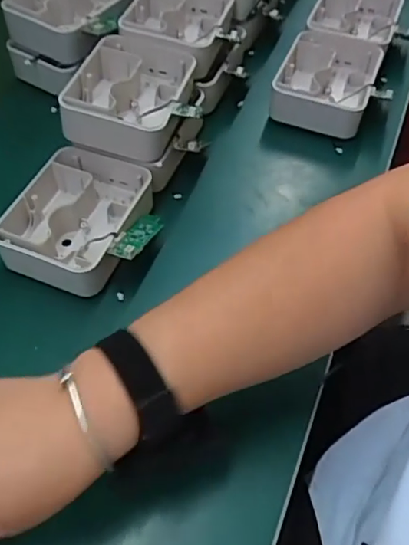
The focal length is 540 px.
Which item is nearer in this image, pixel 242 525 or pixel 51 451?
pixel 51 451

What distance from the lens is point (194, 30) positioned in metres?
0.58

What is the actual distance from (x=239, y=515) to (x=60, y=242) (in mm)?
268

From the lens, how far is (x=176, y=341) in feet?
0.99

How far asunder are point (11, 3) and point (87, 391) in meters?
0.45

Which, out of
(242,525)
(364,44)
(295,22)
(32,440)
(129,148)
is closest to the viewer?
(32,440)

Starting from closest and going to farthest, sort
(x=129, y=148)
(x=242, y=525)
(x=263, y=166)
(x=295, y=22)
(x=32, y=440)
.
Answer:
(x=32, y=440) < (x=242, y=525) < (x=129, y=148) < (x=263, y=166) < (x=295, y=22)

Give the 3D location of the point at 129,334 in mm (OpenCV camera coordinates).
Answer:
(-44, 36, 311)

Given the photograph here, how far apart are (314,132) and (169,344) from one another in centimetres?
35.3

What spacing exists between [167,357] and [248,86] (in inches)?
16.28

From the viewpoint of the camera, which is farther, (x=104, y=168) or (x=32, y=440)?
(x=104, y=168)

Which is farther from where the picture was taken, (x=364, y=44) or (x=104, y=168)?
(x=364, y=44)

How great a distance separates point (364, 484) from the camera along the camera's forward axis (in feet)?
1.31

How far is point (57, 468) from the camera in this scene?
28.0 centimetres

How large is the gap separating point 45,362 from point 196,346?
22.8 centimetres

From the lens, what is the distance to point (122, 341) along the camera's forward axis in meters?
0.31

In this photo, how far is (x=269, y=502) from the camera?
0.41 meters

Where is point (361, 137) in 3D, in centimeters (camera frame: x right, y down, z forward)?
(16.1, -14.0, 55.2)

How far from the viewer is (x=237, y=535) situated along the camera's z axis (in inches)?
15.94

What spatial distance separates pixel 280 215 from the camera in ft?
1.69

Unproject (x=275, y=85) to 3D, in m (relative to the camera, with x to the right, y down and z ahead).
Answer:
(0.073, -0.192, 0.544)

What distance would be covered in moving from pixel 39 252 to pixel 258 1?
1.276ft

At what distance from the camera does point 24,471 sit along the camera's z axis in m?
0.28
